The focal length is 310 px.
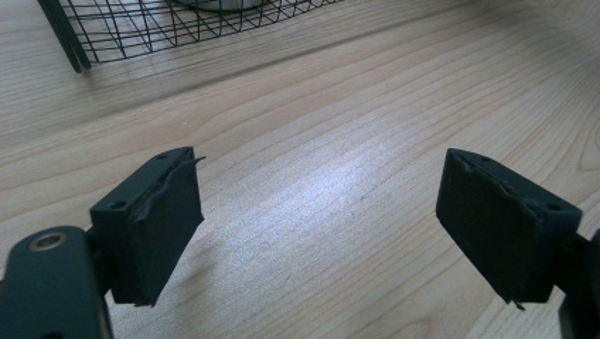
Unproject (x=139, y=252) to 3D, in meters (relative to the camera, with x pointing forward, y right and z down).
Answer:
(0.066, -0.035, 0.018)

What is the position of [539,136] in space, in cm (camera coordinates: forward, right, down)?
(18.9, 14.9, -2.1)

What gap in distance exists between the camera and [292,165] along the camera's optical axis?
0.148 m

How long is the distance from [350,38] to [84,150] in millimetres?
171

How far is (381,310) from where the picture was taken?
4.67 inches

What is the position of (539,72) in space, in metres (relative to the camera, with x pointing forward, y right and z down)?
(0.228, 0.179, -0.073)

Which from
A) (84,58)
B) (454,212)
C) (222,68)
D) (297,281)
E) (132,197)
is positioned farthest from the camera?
(222,68)

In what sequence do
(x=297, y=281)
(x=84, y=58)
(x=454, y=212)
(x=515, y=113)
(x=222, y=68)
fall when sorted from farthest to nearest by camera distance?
(x=515, y=113), (x=222, y=68), (x=84, y=58), (x=297, y=281), (x=454, y=212)

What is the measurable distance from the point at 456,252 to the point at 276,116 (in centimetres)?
10.8

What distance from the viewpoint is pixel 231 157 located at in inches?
5.70

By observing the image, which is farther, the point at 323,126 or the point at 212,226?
the point at 323,126

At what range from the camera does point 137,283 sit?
69 millimetres

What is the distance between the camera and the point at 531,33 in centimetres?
25.9

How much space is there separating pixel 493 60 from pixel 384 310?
207 millimetres

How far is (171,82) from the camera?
0.163m

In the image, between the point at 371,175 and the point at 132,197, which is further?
the point at 371,175

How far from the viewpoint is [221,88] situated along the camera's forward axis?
16.7 cm

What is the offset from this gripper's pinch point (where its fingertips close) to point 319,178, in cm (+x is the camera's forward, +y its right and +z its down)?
(3.5, -0.1, 0.2)

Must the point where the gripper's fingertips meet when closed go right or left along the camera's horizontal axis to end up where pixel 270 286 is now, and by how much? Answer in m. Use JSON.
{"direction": "left", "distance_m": 0.021}

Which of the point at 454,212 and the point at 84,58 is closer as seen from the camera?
the point at 454,212

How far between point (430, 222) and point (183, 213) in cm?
11.0

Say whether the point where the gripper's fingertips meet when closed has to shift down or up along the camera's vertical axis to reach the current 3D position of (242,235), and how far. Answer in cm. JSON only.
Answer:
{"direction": "down", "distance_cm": 2.5}

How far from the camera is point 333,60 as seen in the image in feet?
0.641

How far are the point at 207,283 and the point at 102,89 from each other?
0.112 meters

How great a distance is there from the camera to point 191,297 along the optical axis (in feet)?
0.362

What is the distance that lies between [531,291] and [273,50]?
6.82 inches

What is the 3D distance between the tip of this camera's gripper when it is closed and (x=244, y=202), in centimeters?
4.2
